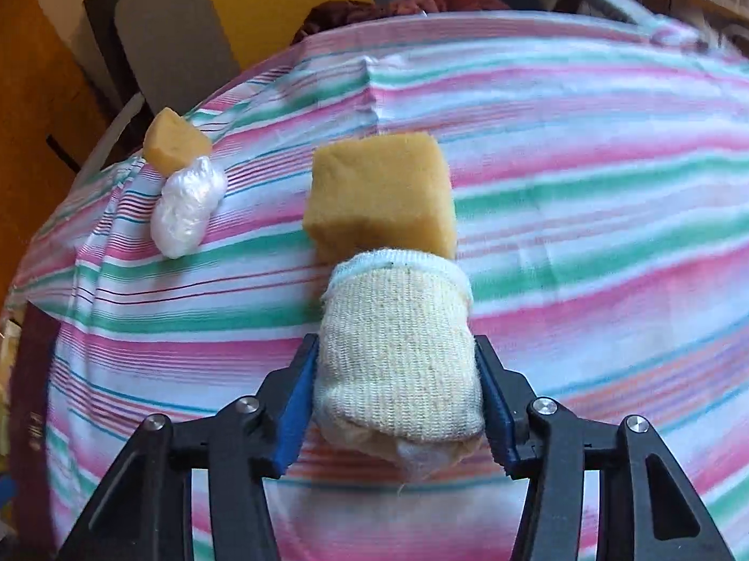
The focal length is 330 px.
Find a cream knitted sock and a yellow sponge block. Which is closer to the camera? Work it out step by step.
Cream knitted sock: at (398, 386), depth: about 8.7 cm
Yellow sponge block: at (377, 190), depth: about 13.4 cm
Comparison: 8.7 < 13.4
Closer to the camera: cream knitted sock
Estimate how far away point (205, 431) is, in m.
0.068
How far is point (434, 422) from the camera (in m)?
0.081
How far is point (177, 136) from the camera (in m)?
0.204
